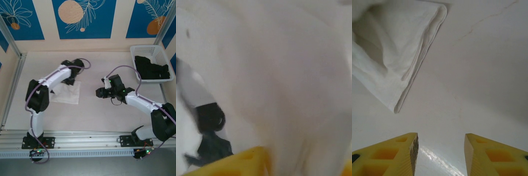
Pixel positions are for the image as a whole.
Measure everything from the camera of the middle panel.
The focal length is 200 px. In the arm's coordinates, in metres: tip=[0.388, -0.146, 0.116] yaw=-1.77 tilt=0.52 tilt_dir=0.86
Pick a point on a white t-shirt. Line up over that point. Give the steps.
White t-shirt: pixel (270, 63)
Going straight down, the gripper lands at: (329, 103)
Error right in the image ≈ -0.035 m
Error up in the image ≈ 0.039 m
Image right, in the arm's axes = (cos(yaw), sin(yaw)) = (cos(-1.77), sin(-1.77)) = (-0.198, -0.980)
Image up, in the arm's axes = (-sin(yaw), cos(yaw)) = (0.980, -0.198)
Move = error right · image right + error up · image up = -0.035 · (-0.198, -0.980) + 0.039 · (0.980, -0.198) = (0.045, 0.027) m
New position = tip + move = (0.388, -0.146) + (0.045, 0.027) = (0.433, -0.119) m
Length of the move = √(0.045² + 0.027²) = 0.052 m
Lined up already (within 0.02 m)? 0.052 ≥ 0.02, so no
